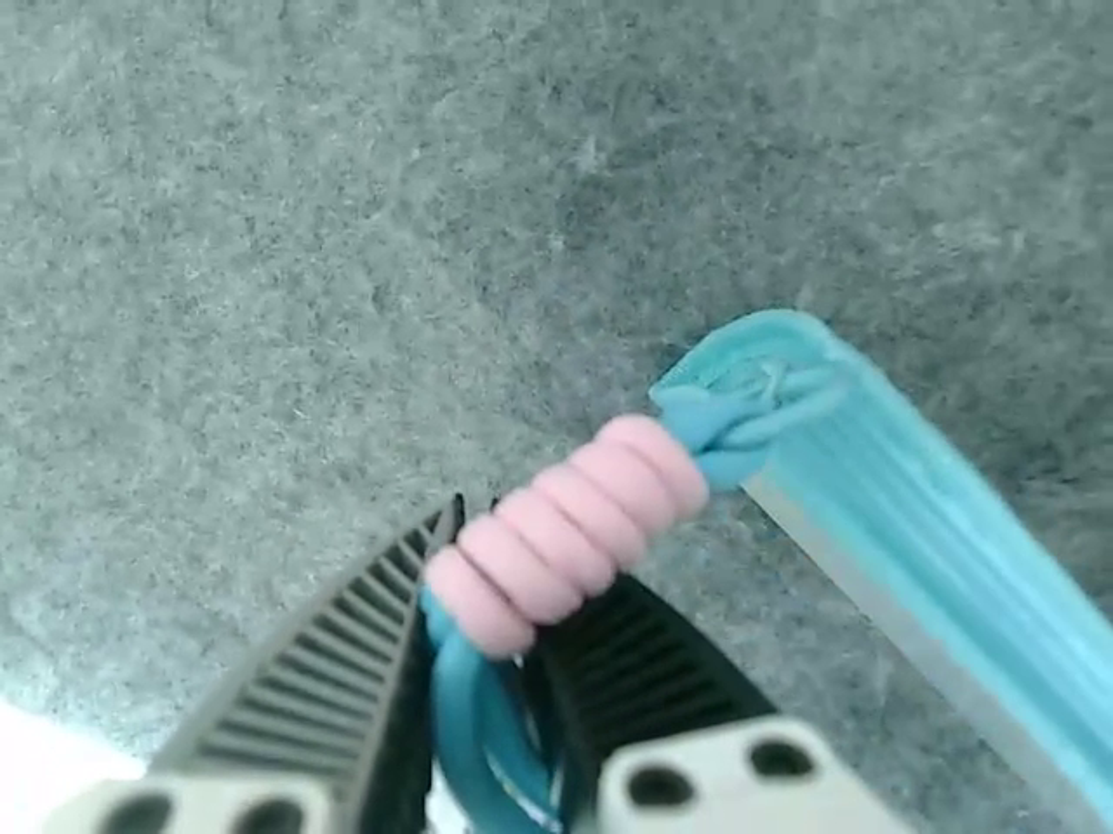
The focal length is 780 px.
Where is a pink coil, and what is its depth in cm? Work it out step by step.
Pixel: (524, 565)
Edge pixels: (531, 484), (607, 585)
Apparent size = sqrt((607 - 531)**2 + (585 - 484)**2) = 126 px
Physical size ~ 1.6 cm
Distance = focal length * physical size / apparent size = 780 * 1.6 / 126 = 9.9 cm
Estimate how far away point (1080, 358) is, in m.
0.216
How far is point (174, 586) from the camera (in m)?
0.241
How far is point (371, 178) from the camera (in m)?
0.226
